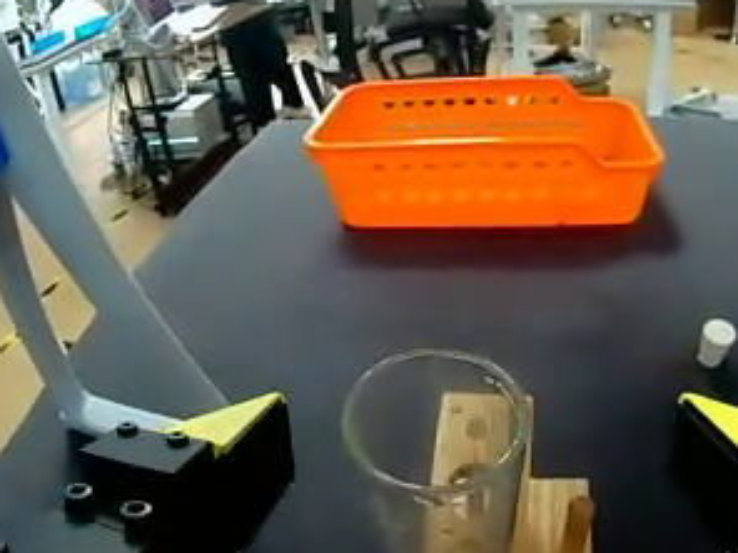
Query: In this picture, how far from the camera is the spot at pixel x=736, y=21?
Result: Roughly 3.193 m from the viewpoint.
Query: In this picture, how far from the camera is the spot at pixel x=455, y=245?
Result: Roughly 0.433 m from the viewpoint.
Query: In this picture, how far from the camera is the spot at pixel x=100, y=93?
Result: Roughly 4.241 m from the viewpoint.
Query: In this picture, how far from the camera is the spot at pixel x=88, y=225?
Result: Roughly 0.208 m from the viewpoint.
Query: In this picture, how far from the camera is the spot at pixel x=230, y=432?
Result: Roughly 0.094 m from the viewpoint.
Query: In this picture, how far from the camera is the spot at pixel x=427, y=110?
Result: Roughly 0.523 m from the viewpoint.
